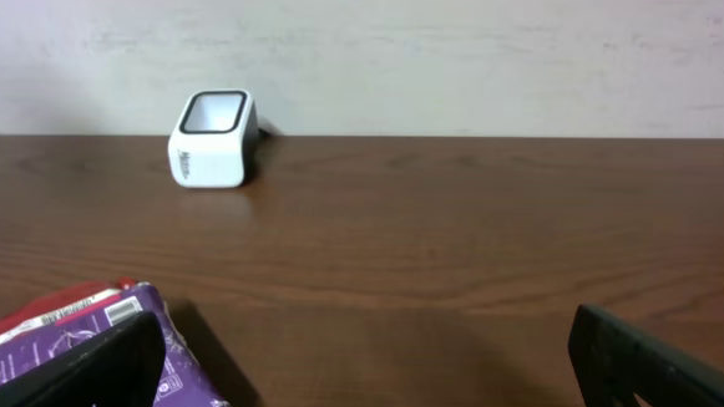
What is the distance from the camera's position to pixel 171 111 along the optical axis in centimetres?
61.5

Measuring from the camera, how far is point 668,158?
0.508m

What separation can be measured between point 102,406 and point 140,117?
0.650 meters

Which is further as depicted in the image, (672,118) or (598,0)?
(672,118)

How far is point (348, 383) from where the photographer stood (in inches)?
10.29

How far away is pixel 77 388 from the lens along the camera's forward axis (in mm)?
66

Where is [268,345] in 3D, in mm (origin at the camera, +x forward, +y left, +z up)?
(289, 67, -102)

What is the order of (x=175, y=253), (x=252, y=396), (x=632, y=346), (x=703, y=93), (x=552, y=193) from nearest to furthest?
(x=632, y=346) < (x=252, y=396) < (x=175, y=253) < (x=552, y=193) < (x=703, y=93)

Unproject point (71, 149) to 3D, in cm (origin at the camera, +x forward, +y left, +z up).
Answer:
(60.2, 43.8, 8.1)

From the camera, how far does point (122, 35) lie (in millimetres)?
558

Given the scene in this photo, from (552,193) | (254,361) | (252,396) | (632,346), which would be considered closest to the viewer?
(632,346)

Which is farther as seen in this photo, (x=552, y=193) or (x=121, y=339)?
(x=552, y=193)

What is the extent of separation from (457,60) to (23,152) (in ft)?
2.147

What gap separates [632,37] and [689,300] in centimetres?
37.2

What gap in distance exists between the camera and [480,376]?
262mm

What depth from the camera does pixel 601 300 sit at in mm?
312

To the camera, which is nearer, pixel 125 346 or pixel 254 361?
pixel 125 346

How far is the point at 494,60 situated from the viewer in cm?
54.4

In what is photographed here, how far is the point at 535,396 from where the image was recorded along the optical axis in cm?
24.8

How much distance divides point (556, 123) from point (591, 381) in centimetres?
56.9

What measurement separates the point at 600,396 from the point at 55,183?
0.618 metres

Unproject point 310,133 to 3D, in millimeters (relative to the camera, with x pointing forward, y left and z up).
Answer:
(620, 78, 107)

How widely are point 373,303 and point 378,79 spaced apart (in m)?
0.356
